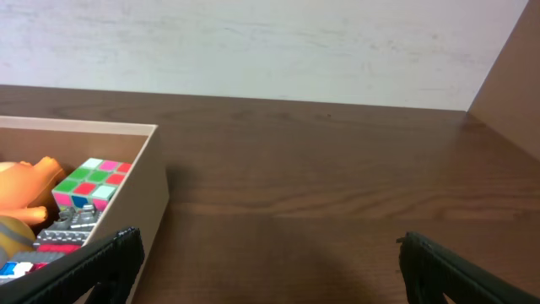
Q1. How far am I from the colour cube near (89, 187), measured at the fingertips?
A1. 22.4 centimetres

Q2. I need to line up with the orange toy. How far sideways?
A2. Left 21.4 centimetres

Q3. tcp to the orange toy along the approach axis, how far
A3. 13.6 centimetres

